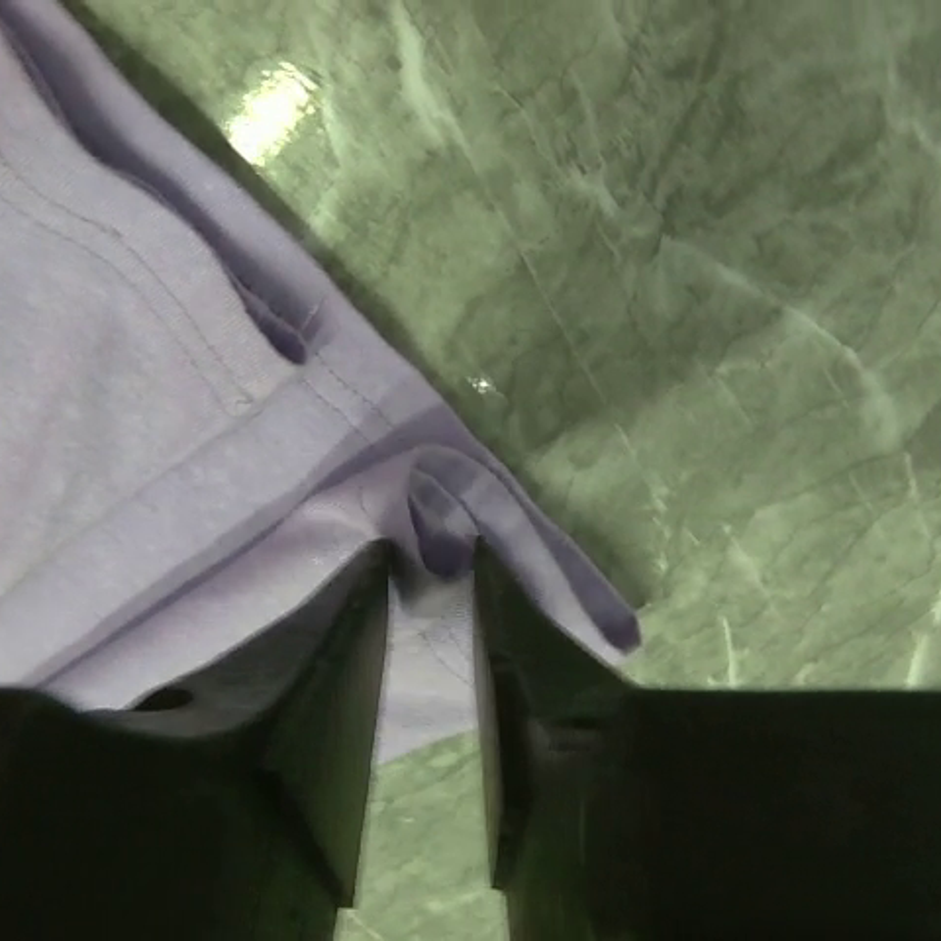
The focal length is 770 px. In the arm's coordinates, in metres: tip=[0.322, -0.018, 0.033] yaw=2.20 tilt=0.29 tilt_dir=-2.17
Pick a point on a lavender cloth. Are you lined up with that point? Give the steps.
Lavender cloth: at (112, 426)
Where the gripper would land: (438, 517)
Offset right in the picture ≈ -0.070 m
Offset up in the picture ≈ 0.015 m
Picture right, in the arm's axes = (cos(yaw), sin(yaw)) = (cos(2.20), sin(2.20)) = (-0.589, 0.808)
Picture up, in the arm's axes = (-sin(yaw), cos(yaw)) = (-0.808, -0.589)
Move = offset right * picture right + offset up * picture up = -0.070 * (-0.589, 0.808) + 0.015 * (-0.808, -0.589) = (0.029, -0.065) m
New position = tip + move = (0.322, -0.018) + (0.029, -0.065) = (0.351, -0.083) m
Distance to move = sqrt(0.029^2 + (-0.065)^2) = 0.071 m
Lined up (within 0.02 m)? 0.071 >= 0.02, so no
